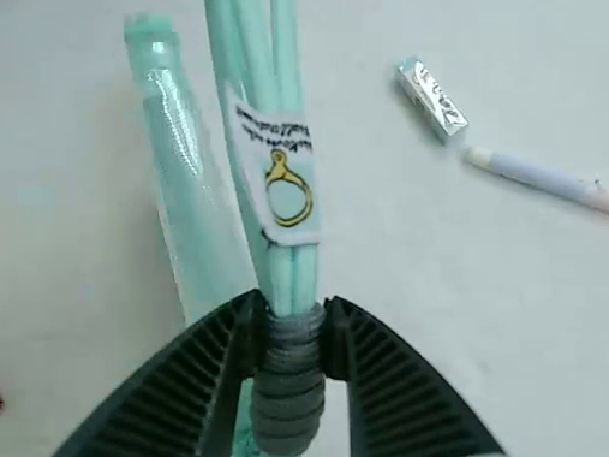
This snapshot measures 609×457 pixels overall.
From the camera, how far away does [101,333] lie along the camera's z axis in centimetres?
34.9

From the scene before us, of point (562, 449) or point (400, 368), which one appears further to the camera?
point (562, 449)

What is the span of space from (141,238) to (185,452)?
29.2 cm

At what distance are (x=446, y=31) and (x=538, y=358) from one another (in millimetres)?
221

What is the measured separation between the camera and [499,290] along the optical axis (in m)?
0.323

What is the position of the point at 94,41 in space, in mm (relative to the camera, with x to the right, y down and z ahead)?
(-154, -137, 407)

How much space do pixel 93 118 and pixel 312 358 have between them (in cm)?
32.0

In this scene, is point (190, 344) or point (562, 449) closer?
point (190, 344)

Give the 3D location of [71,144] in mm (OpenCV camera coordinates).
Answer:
(-163, -58, 388)

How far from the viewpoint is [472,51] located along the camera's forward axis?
364 millimetres

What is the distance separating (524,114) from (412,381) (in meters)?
0.292

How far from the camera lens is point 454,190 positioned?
34.2cm

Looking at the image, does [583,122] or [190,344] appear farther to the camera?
[583,122]

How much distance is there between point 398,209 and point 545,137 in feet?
0.341

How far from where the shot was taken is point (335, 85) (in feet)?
1.217

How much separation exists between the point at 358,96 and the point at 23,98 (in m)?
0.243

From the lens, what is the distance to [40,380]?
0.346 metres

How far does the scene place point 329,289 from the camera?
336 mm

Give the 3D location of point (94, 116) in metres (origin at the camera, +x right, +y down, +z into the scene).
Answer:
(-0.148, -0.079, 0.391)

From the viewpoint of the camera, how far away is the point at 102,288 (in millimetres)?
357

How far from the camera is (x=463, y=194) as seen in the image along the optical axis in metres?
0.341
